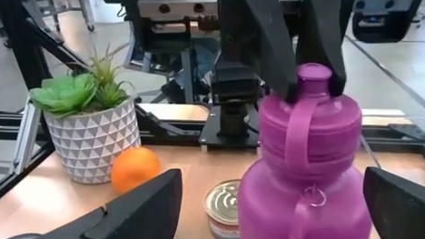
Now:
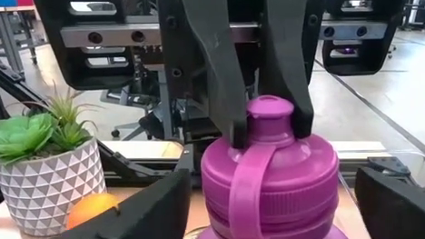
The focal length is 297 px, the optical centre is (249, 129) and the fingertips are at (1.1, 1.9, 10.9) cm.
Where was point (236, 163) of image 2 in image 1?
[287, 113]
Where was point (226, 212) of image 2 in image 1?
[282, 146]
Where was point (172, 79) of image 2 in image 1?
[226, 44]
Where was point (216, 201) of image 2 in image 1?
[273, 139]
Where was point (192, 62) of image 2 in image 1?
[242, 30]
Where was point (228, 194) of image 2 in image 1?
[284, 133]
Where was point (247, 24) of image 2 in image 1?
out of view
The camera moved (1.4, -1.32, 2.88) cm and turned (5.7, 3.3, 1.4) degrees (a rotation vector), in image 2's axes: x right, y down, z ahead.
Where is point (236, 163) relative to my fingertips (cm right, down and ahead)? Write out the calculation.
Match in image 1: (287, 113)
Lens distortion: small
Corrected for the turn = (287, 113) rotated by (-5.7, -3.3, -1.4) degrees = (270, 142)
Shift in x = 270 - 236 = 34 px
Pixels from centre = 270 - 249 = 21 px
Depth = (focal length * move right - pixels from centre * move ahead) / shift = (297 * 1.4 - 21 * 2.88) / 34 = (415.8 - 60.48) / 34 = 355.32 / 34 = 10.5 cm
Right of the camera = (x - centre x) * depth / focal length = (236 - 249) * 10.5 / 297 = -0.5 cm
Down from the camera = (y - centre y) * depth / focal length = (163 - 129) * 10.5 / 297 = 1.2 cm
Offset = (right, down, depth) - fingertips = (-0.5, 1.2, 10.5) - (1.1, 1.9, 10.9) = (-1.6, -0.7, -0.4) cm
If I closed now, would that point be between the fingertips? yes
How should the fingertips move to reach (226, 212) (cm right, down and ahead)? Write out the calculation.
Match in image 1: (282, 146)
Lens distortion: small
Corrected for the turn = (282, 146) rotated by (-5.7, -3.3, -1.4) degrees = (266, 175)
Shift in x = 266 - 226 = 40 px
Pixels from centre = 266 - 249 = 17 px
Depth = (focal length * move right - pixels from centre * move ahead) / shift = (297 * 1.4 - 17 * 2.88) / 40 = (415.8 - 48.96) / 40 = 366.84 / 40 = 9.2 cm
Right of the camera = (x - centre x) * depth / focal length = (226 - 249) * 9.2 / 297 = -0.7 cm
Down from the camera = (y - centre y) * depth / focal length = (212 - 129) * 9.2 / 297 = 2.6 cm
Offset = (right, down, depth) - fingertips = (-0.7, 2.6, 9.2) - (1.1, 1.9, 10.9) = (-1.8, 0.7, -1.7) cm
If I closed now, would that point be between the fingertips? yes
